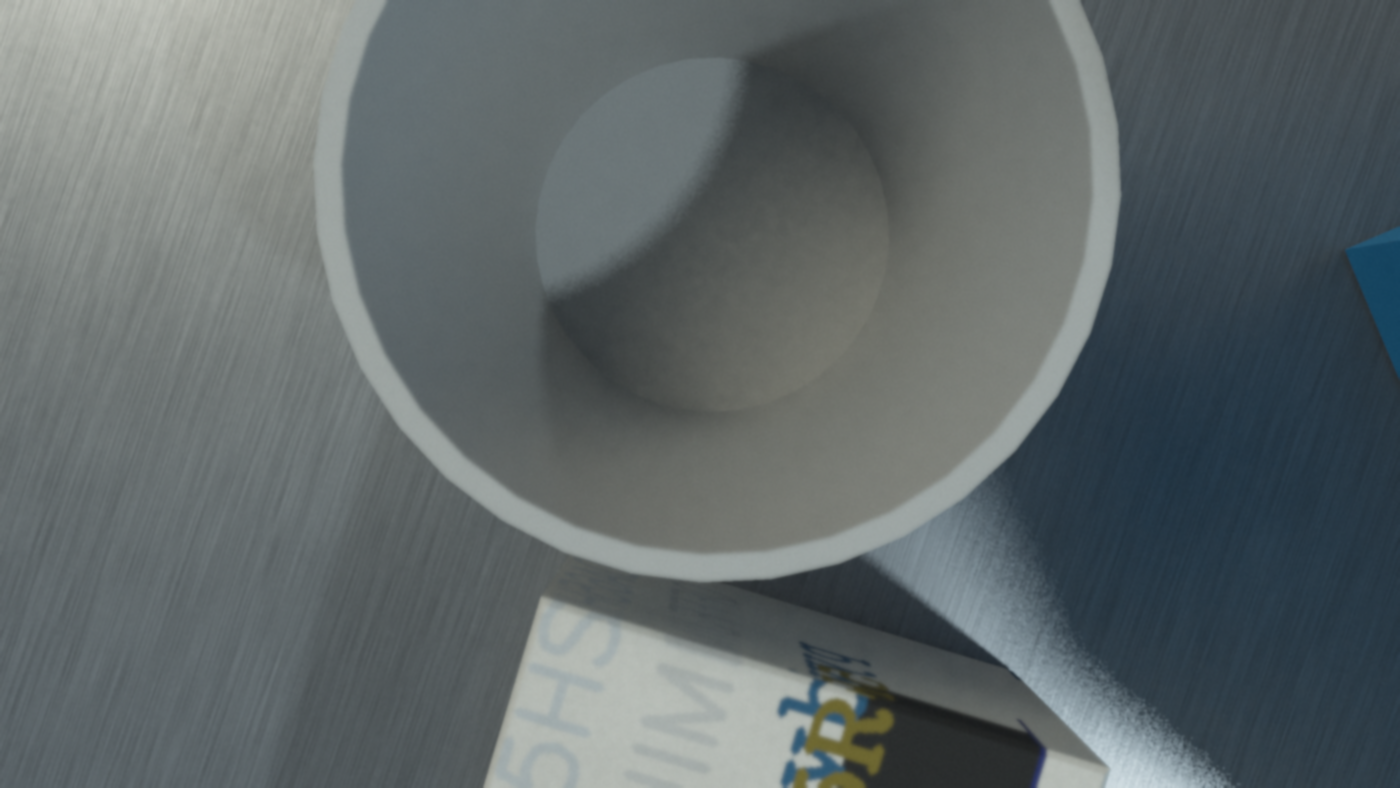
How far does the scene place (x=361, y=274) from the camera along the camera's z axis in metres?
0.18

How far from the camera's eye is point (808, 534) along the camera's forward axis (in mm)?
185

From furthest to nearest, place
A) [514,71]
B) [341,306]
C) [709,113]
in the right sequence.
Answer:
[709,113] → [514,71] → [341,306]

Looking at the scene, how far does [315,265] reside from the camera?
0.27m

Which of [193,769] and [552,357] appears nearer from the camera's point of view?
[552,357]

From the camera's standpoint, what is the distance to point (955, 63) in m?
0.21

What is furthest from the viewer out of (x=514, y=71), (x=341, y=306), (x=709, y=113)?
(x=709, y=113)

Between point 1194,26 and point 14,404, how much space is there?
0.656ft

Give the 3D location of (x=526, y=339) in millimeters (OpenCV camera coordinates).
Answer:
(-25, -8, 238)

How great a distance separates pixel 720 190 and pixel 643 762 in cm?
9.8

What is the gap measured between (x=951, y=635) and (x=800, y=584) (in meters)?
0.03

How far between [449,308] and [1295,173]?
141 millimetres

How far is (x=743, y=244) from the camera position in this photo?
0.26 m

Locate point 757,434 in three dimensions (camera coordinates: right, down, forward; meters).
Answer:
(0.008, 0.006, 0.241)

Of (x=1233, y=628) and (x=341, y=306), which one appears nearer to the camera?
(x=341, y=306)

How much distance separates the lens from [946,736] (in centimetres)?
20.1

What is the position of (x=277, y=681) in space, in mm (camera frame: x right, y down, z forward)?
(-69, 47, 266)

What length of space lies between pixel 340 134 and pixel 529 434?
0.149 feet

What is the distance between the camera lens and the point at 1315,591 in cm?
26.6

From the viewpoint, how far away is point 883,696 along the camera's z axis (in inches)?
8.04

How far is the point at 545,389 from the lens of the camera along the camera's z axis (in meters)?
0.23

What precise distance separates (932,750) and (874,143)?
0.10 meters
